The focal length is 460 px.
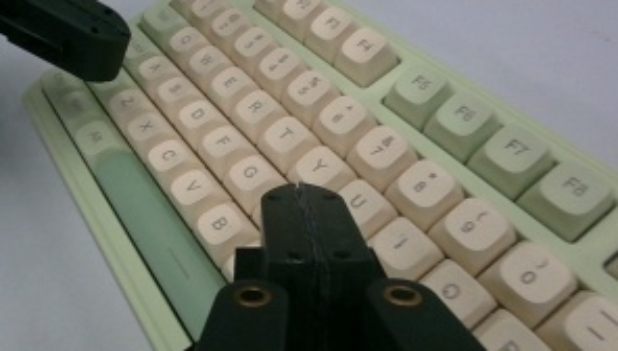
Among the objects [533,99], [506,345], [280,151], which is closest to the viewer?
[506,345]

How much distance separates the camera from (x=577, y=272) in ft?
0.43

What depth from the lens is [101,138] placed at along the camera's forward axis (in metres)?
0.17

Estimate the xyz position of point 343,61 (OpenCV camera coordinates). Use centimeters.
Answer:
(1.3, -4.4, 17.9)

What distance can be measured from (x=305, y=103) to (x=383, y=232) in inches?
2.26

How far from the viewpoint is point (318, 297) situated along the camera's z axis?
0.07 meters

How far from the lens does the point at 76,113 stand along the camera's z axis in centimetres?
18.6

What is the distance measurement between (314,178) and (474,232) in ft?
0.17

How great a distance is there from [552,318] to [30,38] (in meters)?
0.18

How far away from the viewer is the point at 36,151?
0.21 m

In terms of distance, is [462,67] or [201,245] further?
[462,67]

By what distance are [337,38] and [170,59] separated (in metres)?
0.08

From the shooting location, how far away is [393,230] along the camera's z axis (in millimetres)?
138

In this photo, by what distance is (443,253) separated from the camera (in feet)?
0.45

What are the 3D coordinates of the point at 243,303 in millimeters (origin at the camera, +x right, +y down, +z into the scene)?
(-10, 19, 66)

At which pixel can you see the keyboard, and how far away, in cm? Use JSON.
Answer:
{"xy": [464, 138], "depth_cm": 15.0}

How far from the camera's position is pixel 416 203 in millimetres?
141

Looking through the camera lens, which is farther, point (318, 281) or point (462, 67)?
point (462, 67)
